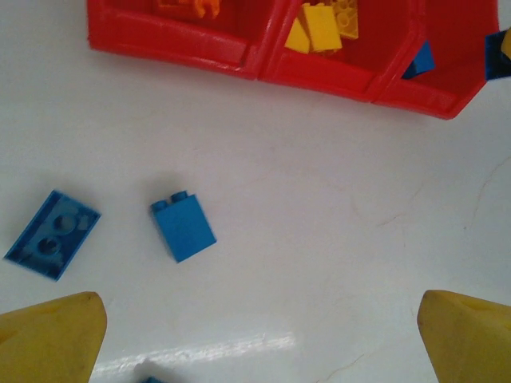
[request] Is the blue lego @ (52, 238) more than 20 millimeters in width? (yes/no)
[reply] yes
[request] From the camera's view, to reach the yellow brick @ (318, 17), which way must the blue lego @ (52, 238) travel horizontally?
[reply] right
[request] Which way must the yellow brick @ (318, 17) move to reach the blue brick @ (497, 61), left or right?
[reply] right
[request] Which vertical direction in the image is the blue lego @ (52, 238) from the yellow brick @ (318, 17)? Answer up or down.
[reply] down
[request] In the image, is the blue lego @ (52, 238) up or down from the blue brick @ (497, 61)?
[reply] down
